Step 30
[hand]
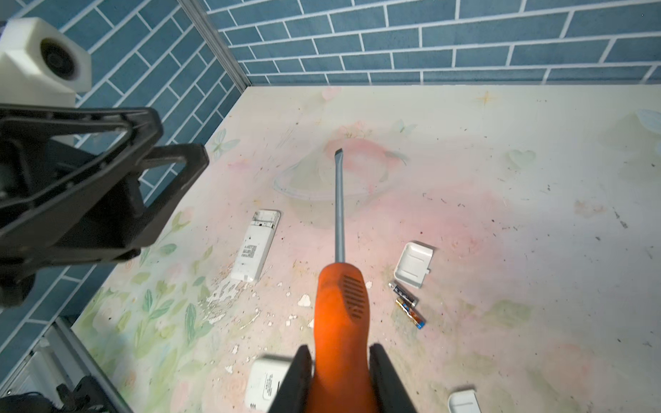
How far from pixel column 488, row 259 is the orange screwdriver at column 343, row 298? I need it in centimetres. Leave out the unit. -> 30.1
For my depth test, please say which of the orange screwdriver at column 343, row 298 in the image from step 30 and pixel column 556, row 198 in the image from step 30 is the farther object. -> pixel column 556, row 198 in the image from step 30
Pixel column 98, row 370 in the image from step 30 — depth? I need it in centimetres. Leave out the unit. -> 43.7
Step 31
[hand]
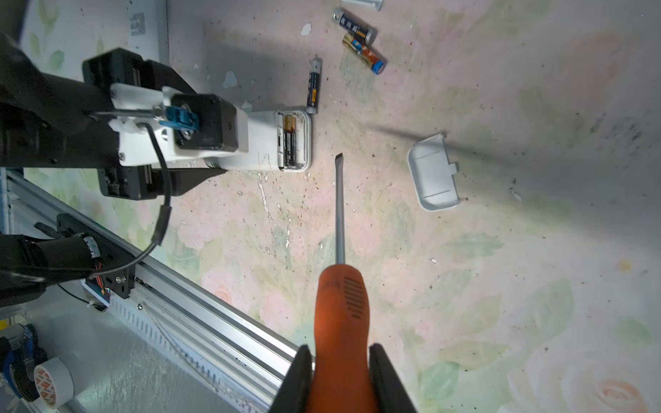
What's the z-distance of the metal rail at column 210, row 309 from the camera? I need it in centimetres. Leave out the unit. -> 32.9
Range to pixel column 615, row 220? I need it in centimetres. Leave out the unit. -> 16.3
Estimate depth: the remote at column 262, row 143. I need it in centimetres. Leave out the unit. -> 24.9
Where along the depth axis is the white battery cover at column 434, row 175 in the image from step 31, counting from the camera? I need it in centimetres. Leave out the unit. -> 20.4
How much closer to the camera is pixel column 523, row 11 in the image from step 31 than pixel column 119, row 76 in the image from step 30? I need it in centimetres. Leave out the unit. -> 39.1
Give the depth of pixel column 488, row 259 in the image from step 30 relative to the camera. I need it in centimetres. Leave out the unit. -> 30.7
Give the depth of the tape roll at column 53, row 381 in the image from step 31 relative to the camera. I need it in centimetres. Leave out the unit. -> 49.7
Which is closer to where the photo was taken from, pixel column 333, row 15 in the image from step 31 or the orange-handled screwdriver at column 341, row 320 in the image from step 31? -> orange-handled screwdriver at column 341, row 320 in the image from step 31
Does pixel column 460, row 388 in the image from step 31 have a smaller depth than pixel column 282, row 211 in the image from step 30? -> yep
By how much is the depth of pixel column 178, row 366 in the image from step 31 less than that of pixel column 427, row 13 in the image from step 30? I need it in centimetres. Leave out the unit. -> 7.6
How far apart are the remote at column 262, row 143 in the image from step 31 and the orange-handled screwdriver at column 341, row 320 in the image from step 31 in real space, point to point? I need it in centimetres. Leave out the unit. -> 20.6
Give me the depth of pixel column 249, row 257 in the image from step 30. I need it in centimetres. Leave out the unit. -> 42.1
